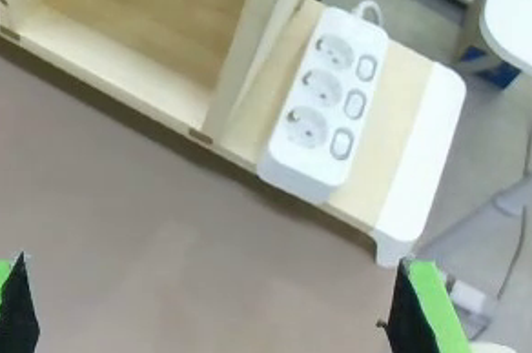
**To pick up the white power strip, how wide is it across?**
A grasp on the white power strip requires a jaw opening of about 68 mm.

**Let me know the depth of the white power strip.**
The white power strip sits 547 mm from the camera.

